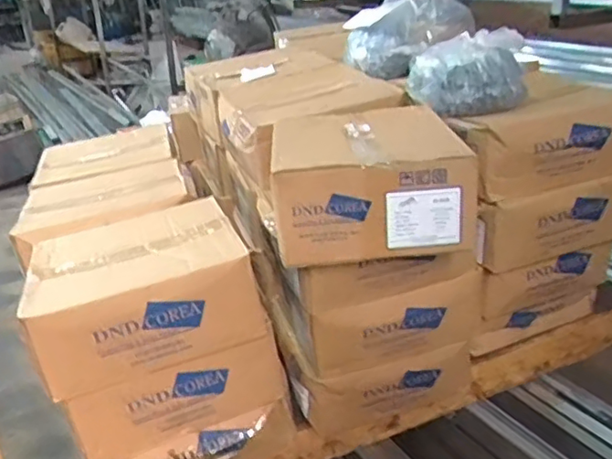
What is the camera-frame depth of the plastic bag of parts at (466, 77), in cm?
117.0
